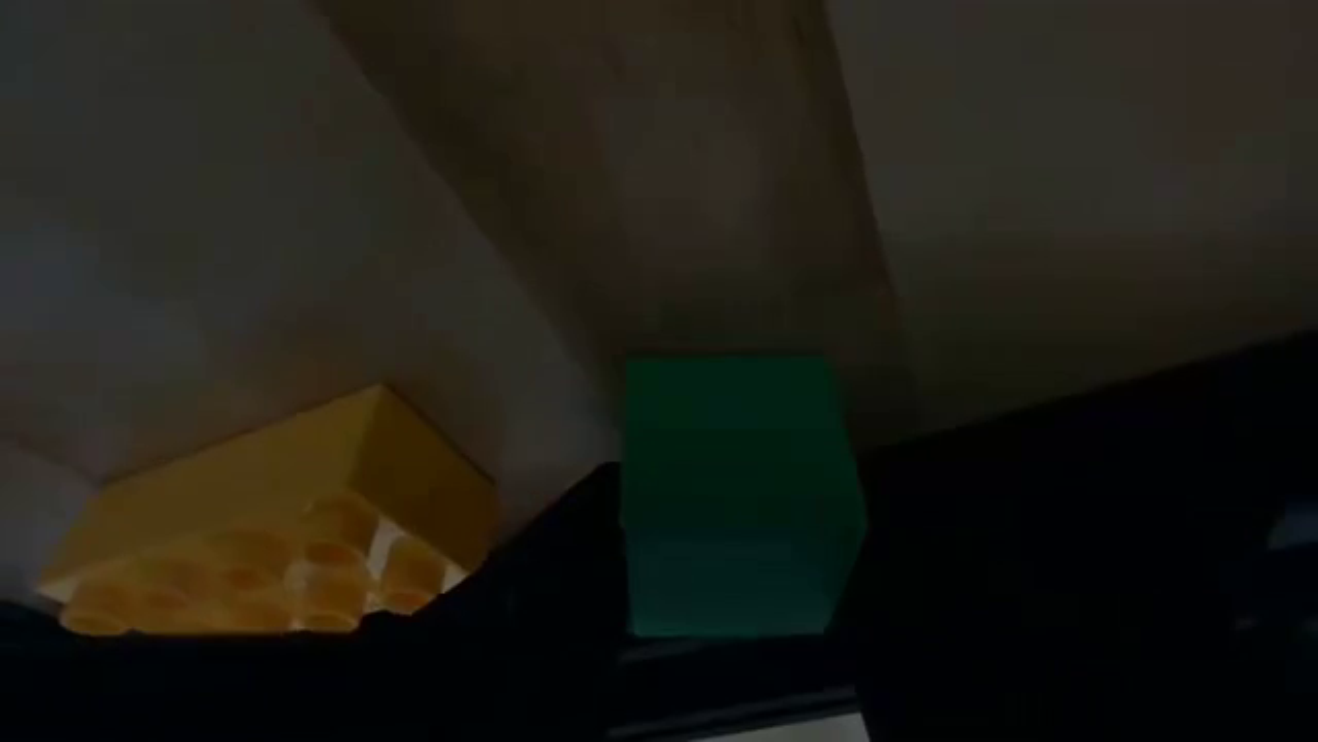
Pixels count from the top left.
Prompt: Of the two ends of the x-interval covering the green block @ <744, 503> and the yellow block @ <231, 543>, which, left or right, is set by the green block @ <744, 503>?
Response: Right

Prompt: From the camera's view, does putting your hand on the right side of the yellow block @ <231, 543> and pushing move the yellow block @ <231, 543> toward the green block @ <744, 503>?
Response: No

